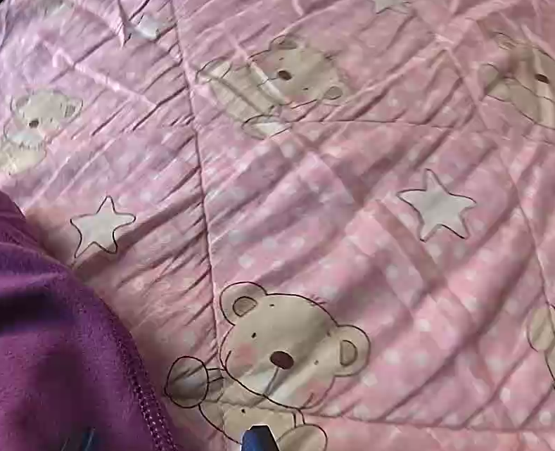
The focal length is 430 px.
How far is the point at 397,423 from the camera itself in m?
0.149

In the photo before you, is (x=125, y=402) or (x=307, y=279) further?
(x=307, y=279)

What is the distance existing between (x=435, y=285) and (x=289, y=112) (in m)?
0.106

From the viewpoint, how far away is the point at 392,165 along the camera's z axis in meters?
0.193

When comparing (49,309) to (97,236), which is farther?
(97,236)

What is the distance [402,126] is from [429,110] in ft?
0.064

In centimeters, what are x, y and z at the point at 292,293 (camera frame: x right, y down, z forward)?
(0.6, 2.7, 17.4)

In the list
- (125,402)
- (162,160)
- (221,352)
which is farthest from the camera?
(162,160)

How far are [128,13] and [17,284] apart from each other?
0.201 meters

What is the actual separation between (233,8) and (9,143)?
16.4 centimetres

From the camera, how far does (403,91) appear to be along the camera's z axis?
20.9 cm

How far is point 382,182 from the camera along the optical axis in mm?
190

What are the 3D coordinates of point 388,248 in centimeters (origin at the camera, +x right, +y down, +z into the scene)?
(4.7, 0.8, 17.7)

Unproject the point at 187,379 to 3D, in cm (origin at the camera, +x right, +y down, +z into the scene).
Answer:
(-3.5, 6.2, 16.3)

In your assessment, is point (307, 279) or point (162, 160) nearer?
point (307, 279)

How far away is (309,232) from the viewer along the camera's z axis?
0.184m

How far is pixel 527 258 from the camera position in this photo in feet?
0.556

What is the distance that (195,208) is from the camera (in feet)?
0.640

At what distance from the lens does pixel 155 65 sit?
9.32 inches

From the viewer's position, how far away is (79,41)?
0.254 metres

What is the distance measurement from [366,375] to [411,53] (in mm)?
170

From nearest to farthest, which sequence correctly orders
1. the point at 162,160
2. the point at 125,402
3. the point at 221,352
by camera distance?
the point at 125,402 < the point at 221,352 < the point at 162,160

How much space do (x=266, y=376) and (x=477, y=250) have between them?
105 millimetres
